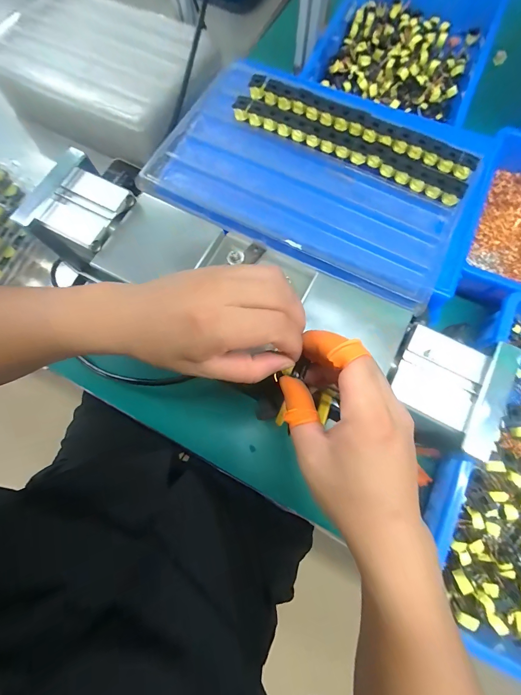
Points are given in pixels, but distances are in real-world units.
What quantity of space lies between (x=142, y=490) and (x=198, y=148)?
376mm

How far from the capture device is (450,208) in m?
0.313

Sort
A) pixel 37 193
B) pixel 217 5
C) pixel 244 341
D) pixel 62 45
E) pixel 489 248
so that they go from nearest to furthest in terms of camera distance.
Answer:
pixel 244 341 < pixel 37 193 < pixel 489 248 < pixel 62 45 < pixel 217 5

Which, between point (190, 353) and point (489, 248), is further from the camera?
point (489, 248)

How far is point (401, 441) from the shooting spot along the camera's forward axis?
0.167m

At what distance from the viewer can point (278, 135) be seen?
0.340 metres

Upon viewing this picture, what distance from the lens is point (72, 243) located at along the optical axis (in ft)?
0.976

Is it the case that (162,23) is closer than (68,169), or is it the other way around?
(68,169)

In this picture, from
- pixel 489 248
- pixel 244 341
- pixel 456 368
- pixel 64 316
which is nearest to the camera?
pixel 244 341

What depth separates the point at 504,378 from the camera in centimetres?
24.0

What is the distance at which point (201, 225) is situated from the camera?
0.310 meters

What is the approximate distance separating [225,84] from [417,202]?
262 mm

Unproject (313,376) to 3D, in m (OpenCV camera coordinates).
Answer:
(0.041, 0.022, 0.231)

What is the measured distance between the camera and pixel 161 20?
1.541ft

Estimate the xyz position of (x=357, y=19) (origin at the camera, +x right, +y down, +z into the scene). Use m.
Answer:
(0.169, -0.569, 0.519)

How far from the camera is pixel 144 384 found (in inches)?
14.86

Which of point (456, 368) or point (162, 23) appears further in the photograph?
point (162, 23)

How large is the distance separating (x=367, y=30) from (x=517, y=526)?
77.5cm

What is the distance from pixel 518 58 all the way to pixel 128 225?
76.4 cm

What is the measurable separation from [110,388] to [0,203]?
299mm

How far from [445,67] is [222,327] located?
640mm

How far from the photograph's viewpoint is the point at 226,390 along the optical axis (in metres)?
0.379

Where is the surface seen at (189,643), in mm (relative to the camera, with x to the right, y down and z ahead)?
(-53, 220, 223)
